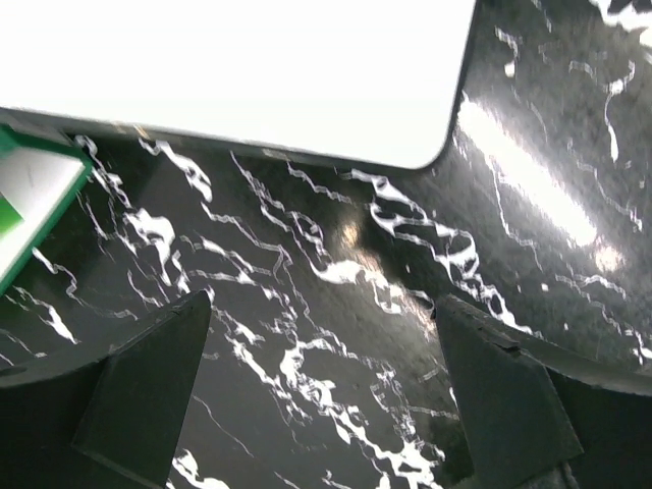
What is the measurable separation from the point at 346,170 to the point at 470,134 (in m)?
0.077

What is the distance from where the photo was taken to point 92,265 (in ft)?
0.999

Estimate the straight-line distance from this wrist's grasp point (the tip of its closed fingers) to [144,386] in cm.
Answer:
6.9

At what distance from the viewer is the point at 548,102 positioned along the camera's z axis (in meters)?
0.226

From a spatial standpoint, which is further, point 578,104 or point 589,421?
point 578,104

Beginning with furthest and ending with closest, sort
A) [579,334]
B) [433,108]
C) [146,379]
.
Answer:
[579,334] → [433,108] → [146,379]

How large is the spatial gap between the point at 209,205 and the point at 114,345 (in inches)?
7.76

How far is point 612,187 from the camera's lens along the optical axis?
0.229m

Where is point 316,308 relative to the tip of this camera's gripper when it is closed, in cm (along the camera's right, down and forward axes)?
(-0.6, 2.3, 13.0)

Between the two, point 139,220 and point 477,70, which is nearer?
point 477,70

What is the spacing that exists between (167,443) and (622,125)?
0.269m

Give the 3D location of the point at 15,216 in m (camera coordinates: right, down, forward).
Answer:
(-0.239, -0.024, 0.301)

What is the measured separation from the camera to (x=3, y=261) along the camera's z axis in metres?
0.311

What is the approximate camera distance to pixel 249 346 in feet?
0.970

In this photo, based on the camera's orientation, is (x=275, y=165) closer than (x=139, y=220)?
Yes

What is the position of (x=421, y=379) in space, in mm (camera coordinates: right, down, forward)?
(66, 92, 277)

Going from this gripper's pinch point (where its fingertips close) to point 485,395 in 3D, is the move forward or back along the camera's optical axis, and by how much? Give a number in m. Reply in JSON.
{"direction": "back", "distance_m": 0.044}

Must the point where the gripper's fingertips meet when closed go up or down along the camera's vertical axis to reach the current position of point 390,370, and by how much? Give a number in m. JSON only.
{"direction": "down", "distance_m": 0.067}

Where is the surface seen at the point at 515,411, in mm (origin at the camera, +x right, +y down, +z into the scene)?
(42, 37, 88)

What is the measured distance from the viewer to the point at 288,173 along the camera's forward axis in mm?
261

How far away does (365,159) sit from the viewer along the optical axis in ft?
0.641

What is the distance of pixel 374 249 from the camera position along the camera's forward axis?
262mm

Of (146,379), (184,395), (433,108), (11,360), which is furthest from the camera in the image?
(11,360)

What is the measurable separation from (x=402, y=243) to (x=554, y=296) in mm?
101

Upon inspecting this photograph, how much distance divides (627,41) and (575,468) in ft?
0.785

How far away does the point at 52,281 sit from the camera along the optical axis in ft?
1.032

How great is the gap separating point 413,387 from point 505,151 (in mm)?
169
